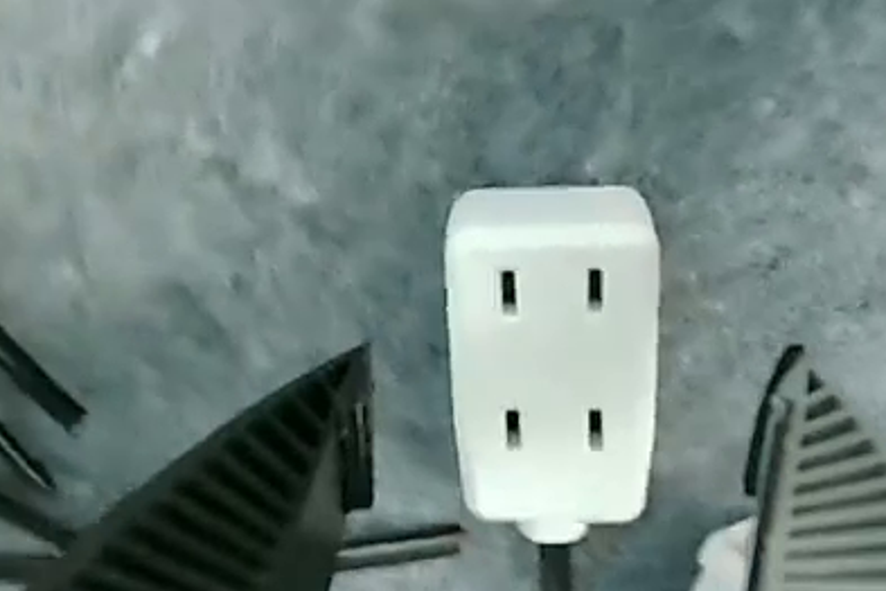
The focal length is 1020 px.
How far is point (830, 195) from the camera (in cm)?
15.3
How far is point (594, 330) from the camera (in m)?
0.14
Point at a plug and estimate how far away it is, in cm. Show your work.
Position in the image: (551, 269)
Edge pixels: (449, 365), (657, 365)
Span in the image = 657 - 449 = 208 px
Real span ≈ 2.9 cm
Depth = focal length × real span / span in the image = 1020 × 2.9 / 208 = 14.2 cm
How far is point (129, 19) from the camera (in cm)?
15.2
